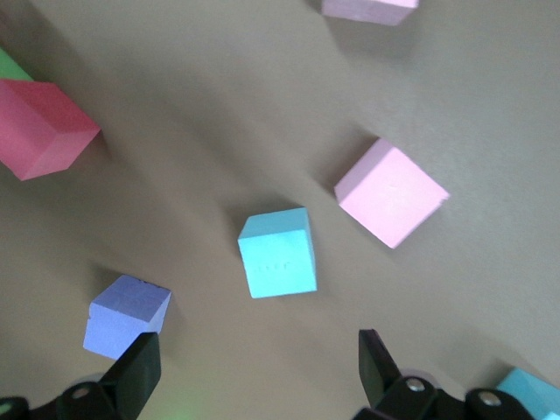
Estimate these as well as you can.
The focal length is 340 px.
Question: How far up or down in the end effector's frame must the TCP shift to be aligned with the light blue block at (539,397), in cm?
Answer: down 14.4 cm

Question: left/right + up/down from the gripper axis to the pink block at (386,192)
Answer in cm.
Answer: right 9.4 cm / up 6.3 cm

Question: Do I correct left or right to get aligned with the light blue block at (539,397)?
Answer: right

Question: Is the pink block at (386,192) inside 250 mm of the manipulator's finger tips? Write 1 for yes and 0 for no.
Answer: 1

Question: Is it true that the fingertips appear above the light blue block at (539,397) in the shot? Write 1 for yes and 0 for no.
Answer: 1

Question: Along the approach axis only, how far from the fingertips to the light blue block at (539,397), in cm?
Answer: ~15.2 cm

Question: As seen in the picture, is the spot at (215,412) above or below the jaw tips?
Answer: below

